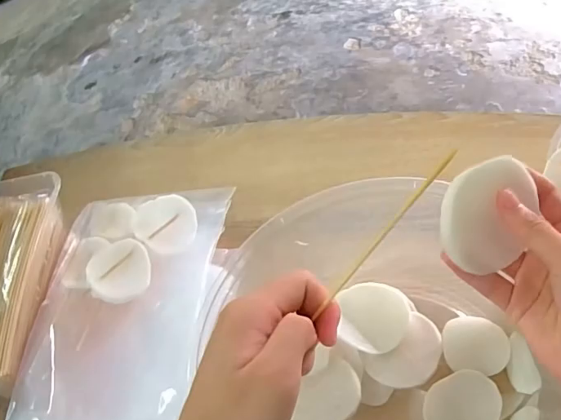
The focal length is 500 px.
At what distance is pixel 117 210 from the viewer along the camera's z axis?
0.467m

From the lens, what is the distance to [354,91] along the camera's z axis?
1431 millimetres

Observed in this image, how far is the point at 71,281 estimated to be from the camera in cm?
40.2

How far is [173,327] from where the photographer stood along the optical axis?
1.197ft

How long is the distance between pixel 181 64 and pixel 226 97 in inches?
11.75

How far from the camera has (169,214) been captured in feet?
1.428

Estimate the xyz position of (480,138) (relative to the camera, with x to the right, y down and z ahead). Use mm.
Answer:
(193, -75, 469)

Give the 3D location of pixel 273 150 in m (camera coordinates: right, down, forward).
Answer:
(-0.009, -0.058, 0.502)

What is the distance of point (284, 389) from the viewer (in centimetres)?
21.2

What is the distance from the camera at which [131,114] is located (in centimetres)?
159.8

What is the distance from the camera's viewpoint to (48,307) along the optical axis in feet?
1.292

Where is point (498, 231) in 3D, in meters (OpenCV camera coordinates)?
(0.110, 0.010, 0.240)

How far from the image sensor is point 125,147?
0.565m
